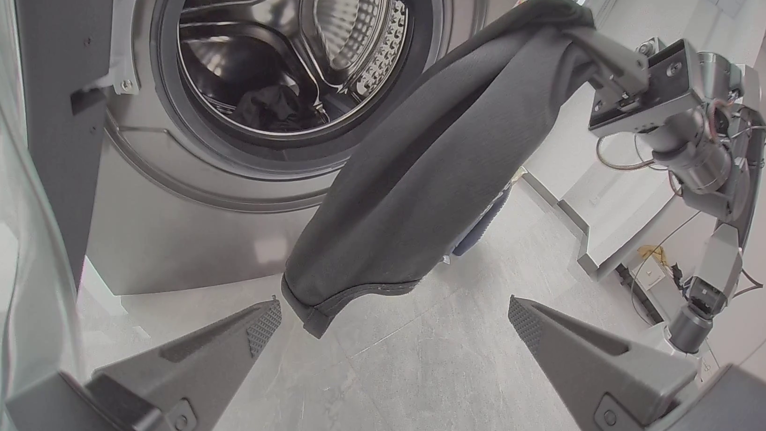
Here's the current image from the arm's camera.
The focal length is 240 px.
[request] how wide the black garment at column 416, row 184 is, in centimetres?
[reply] 7.1
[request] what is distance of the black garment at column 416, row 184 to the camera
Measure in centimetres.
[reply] 12.0
